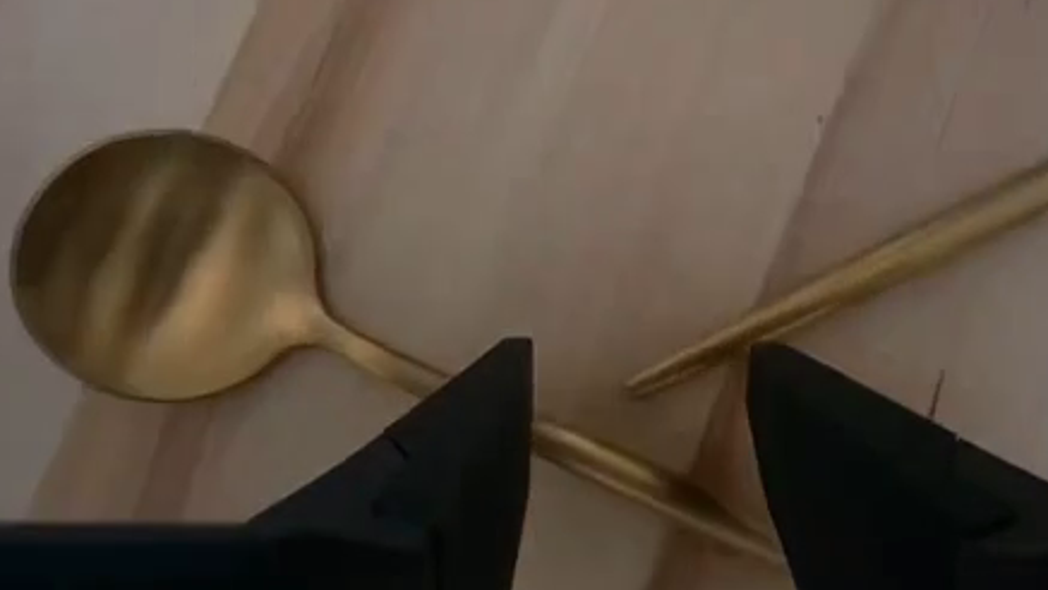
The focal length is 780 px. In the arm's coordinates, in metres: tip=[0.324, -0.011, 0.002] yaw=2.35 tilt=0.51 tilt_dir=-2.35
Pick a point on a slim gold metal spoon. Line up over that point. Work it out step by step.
Slim gold metal spoon: at (161, 260)
Spot straight below the gripper: (646, 381)
Gap right in the image ≈ -0.075 m
Gap up in the image ≈ 0.019 m
Image right, in the arm's axes = (cos(yaw), sin(yaw)) = (cos(2.35), sin(2.35)) = (-0.703, 0.711)
Image up, in the arm's axes = (-sin(yaw), cos(yaw)) = (-0.711, -0.703)
Move = gap right · image right + gap up · image up = -0.075 · (-0.703, 0.711) + 0.019 · (-0.711, -0.703) = (0.039, -0.067) m
Goal = tip + move = (0.324, -0.011) + (0.039, -0.067) = (0.363, -0.078) m
Length of the move = √(0.039² + (-0.067)²) = 0.078 m
Lined up before the move (within 0.02 m)? 0.078 ≥ 0.02, so no
